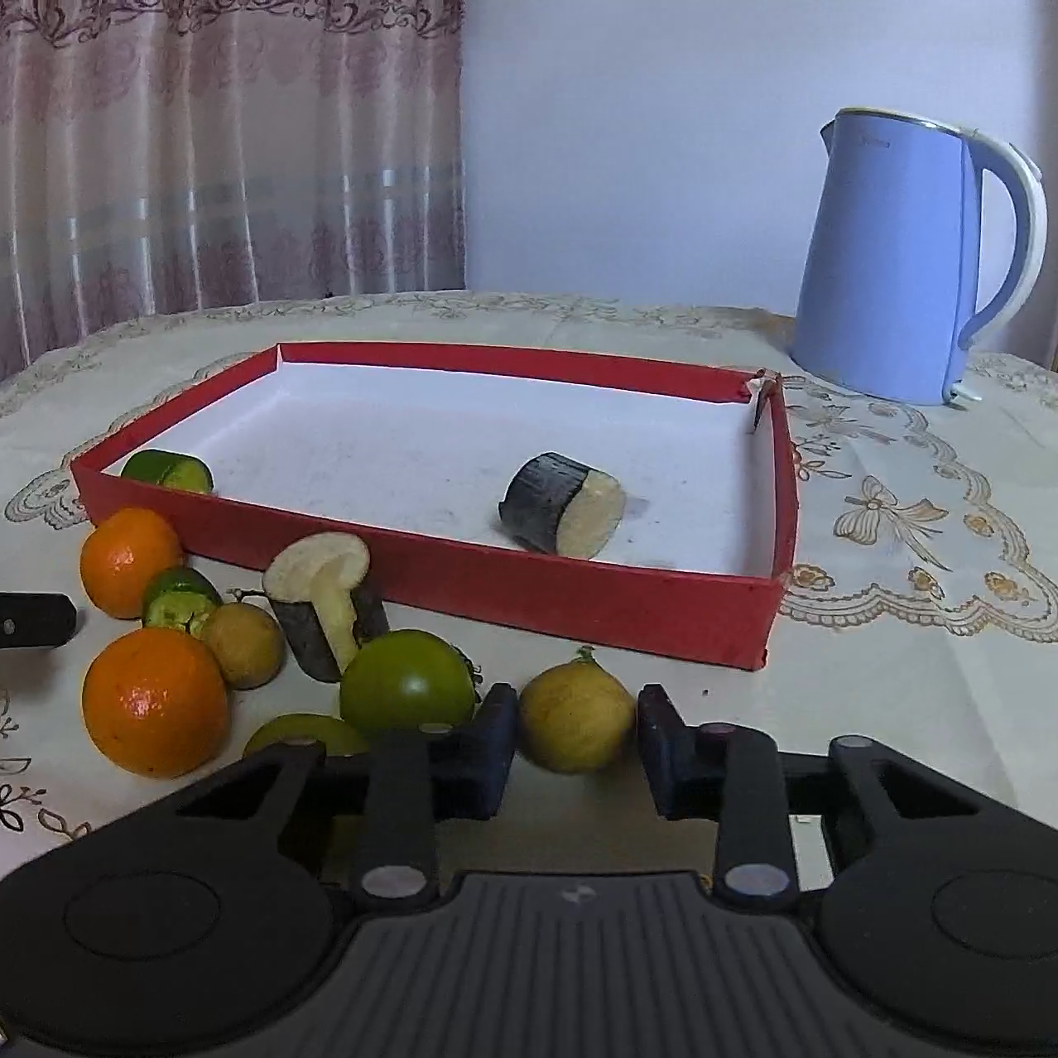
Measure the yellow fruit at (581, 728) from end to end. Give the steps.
True size ≈ 2.7 cm
Opposite edges: (536, 676), (612, 764)
Size in the image = √((612 − 536)² + (764 − 676)²) = 116 px
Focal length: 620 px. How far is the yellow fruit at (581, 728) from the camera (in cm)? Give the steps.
Depth = focal length × true size / size in the image = 620 × 2.7 / 116 = 14.4 cm
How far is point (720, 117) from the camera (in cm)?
89.0
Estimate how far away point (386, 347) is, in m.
0.362
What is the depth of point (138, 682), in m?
0.126
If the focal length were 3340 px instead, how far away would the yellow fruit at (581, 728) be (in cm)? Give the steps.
Depth = focal length × true size / size in the image = 3340 × 2.7 / 116 = 77.7 cm
